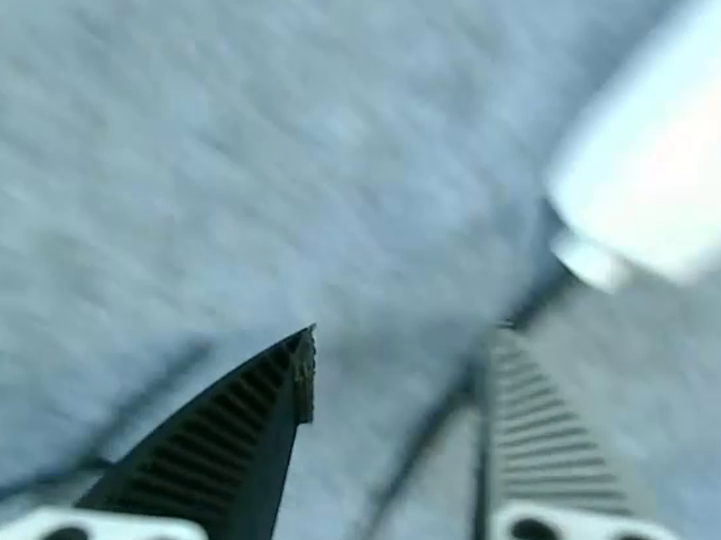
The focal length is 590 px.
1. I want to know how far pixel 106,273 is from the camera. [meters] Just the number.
0.115
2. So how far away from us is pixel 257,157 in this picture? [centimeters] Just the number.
10.9
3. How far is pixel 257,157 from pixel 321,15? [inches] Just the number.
1.1
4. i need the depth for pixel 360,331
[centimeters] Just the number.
13.4
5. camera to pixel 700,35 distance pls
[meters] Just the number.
0.107
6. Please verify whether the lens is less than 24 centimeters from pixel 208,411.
yes
